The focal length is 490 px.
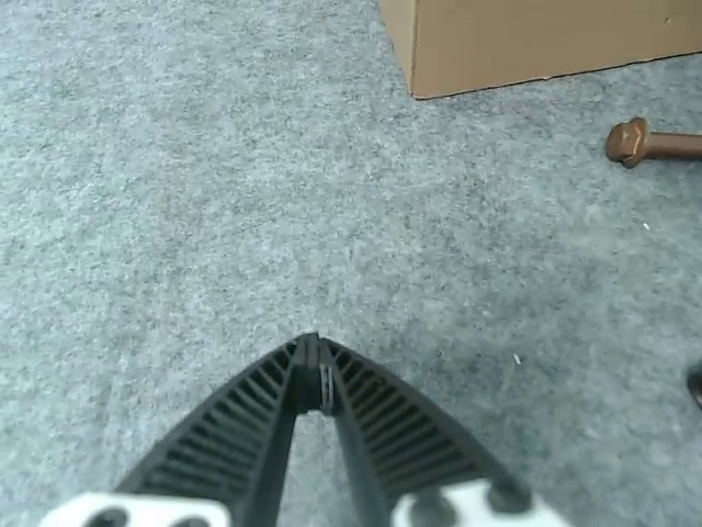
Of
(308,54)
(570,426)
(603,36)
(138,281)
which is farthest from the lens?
(308,54)

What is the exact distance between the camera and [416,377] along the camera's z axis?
0.588ft

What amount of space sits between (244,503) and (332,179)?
16.9 cm

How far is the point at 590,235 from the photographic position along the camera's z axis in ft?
0.665

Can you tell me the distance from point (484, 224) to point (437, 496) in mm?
153

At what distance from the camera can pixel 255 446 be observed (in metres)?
0.086

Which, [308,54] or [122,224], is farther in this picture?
[308,54]

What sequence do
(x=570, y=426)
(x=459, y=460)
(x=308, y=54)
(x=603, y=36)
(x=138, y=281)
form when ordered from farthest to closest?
(x=308, y=54) > (x=603, y=36) > (x=138, y=281) > (x=570, y=426) > (x=459, y=460)

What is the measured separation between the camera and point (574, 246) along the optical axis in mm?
201

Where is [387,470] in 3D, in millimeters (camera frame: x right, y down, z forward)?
(6, 33, 79)

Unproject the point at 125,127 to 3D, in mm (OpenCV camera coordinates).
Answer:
(-112, -68, 250)

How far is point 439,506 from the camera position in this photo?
70mm

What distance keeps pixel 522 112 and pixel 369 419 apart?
7.71 inches

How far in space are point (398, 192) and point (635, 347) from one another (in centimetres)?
11.0

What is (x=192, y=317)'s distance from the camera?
0.645 feet

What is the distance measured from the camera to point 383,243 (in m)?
0.207

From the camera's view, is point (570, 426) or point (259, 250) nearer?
point (570, 426)

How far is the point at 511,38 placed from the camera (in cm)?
23.1

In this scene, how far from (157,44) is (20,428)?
0.209 metres

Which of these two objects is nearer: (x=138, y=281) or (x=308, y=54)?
(x=138, y=281)

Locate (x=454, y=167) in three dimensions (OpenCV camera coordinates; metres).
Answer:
(0.048, -0.043, 0.224)

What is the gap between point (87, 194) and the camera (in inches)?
9.07

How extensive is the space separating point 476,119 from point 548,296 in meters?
0.096
